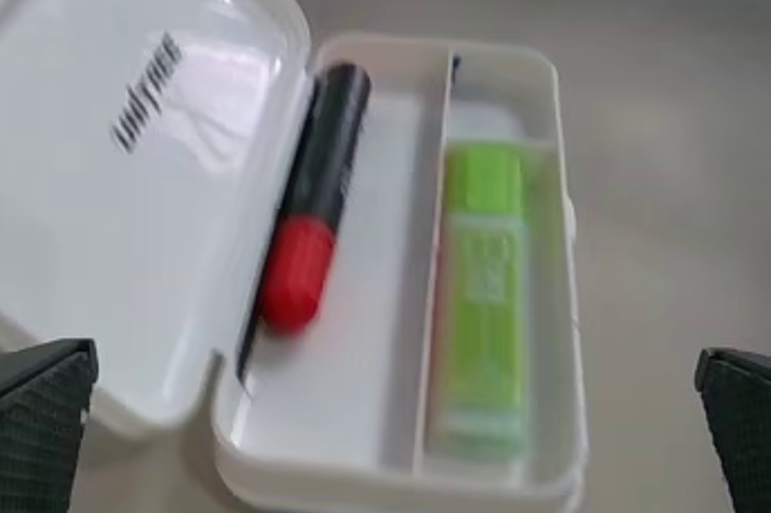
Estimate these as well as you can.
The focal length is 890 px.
i wonder if the red cap at pixel column 292, row 283 is wider than 3 cm

Nope.

would the green highlighter at pixel column 478, row 411 be more than 1 cm across

Yep.

Find the distance between the green highlighter at pixel column 478, row 411 and the red cap at pixel column 292, row 283. A rough figure will do. Reply in plain English.

Just about 6 cm.

